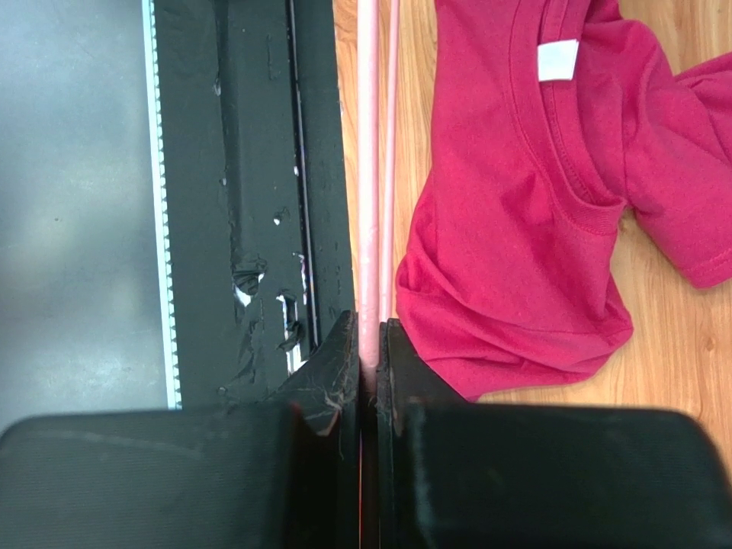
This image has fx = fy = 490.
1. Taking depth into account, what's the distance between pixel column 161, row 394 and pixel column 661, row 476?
444 millimeters
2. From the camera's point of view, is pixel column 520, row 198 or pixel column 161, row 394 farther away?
pixel column 161, row 394
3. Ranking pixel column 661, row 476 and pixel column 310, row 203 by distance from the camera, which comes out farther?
pixel column 310, row 203
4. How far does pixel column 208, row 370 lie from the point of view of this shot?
413 millimeters
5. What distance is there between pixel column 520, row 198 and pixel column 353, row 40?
190 millimeters
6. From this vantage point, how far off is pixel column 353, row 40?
398 millimeters
